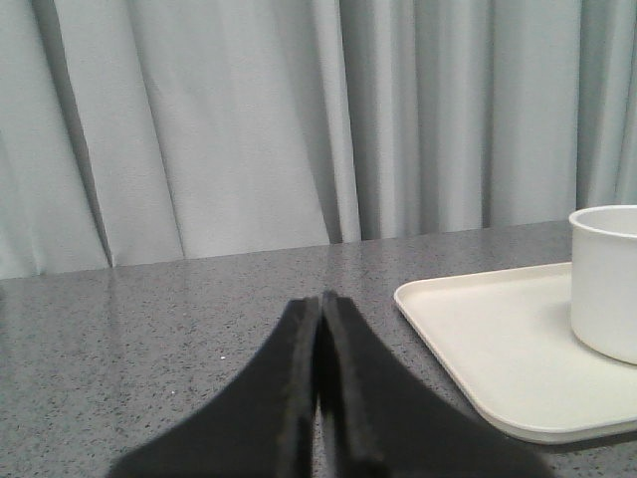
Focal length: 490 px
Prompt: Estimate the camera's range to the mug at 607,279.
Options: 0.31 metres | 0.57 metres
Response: 0.31 metres

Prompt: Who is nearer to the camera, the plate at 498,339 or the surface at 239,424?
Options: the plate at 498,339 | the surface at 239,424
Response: the surface at 239,424

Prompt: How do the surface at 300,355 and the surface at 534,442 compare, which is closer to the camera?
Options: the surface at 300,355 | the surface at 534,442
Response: the surface at 300,355

